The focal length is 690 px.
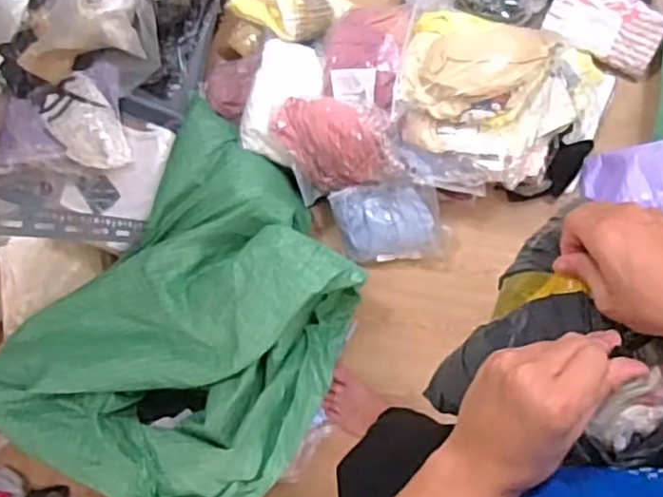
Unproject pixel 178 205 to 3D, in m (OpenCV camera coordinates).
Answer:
(-0.290, -0.085, 1.353)

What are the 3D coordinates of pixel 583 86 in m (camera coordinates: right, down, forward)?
(0.480, -0.309, 1.257)

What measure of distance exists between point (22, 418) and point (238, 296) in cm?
48.4

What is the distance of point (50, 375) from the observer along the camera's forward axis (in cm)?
134.9

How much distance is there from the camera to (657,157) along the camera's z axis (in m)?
1.165

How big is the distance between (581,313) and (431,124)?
78.4 centimetres

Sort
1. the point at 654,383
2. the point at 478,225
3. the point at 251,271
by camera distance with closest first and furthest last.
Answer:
1. the point at 654,383
2. the point at 251,271
3. the point at 478,225

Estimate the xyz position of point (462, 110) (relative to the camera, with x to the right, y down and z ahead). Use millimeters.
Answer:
(231, -241, 1175)

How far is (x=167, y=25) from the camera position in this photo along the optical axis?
4.391ft

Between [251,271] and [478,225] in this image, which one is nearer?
[251,271]

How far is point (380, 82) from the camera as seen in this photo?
123.6cm

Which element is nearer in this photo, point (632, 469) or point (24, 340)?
point (632, 469)

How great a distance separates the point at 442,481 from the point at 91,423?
1053 mm

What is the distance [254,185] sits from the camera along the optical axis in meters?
1.272

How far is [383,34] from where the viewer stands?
121.5 centimetres

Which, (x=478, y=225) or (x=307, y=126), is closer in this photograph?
(x=307, y=126)

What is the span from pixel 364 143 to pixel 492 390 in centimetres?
84.0

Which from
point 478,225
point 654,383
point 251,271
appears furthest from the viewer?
point 478,225

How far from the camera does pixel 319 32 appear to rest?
1341 mm

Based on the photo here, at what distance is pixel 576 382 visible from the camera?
1.258 ft

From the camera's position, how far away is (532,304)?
511mm

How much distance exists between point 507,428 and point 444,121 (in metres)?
0.879

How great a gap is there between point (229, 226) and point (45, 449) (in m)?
0.563
